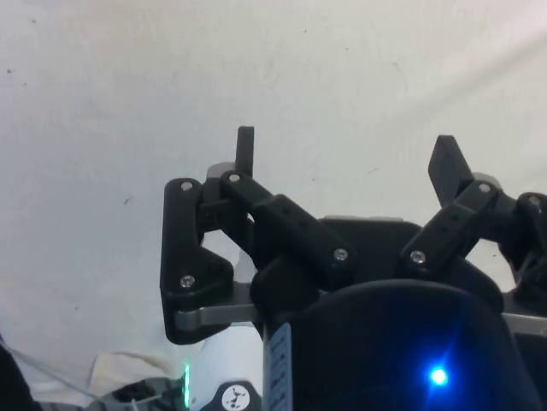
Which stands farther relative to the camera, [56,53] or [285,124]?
[285,124]

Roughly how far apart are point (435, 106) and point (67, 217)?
0.459 meters

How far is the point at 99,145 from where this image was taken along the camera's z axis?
1.924 feet

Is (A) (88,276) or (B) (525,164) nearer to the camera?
(B) (525,164)

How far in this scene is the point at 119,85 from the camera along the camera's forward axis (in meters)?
0.543

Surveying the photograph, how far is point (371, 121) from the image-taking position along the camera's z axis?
0.593 meters

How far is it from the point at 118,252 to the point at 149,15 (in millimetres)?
317

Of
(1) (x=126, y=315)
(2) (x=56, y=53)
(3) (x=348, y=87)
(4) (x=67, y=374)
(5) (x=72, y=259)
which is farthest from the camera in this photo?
(4) (x=67, y=374)

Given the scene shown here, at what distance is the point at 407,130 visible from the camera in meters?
0.604

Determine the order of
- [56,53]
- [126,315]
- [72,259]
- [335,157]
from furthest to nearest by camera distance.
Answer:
[126,315]
[72,259]
[335,157]
[56,53]

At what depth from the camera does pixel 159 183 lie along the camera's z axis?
24.61 inches

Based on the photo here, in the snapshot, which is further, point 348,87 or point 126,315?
point 126,315

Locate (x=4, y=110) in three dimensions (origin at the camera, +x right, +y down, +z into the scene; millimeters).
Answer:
(-284, -109, 552)

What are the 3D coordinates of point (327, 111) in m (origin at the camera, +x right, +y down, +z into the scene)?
(0.059, -0.115, 0.581)

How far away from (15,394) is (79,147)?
519 millimetres

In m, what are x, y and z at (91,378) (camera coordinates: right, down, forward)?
(-0.293, 0.263, 0.840)

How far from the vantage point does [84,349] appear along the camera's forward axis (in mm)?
809

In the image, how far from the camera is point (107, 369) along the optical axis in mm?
830

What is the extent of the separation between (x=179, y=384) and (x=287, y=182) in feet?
1.248

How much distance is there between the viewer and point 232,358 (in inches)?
29.40

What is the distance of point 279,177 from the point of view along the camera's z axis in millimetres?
632

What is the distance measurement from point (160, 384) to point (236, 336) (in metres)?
0.167

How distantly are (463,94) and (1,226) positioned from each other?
571 millimetres
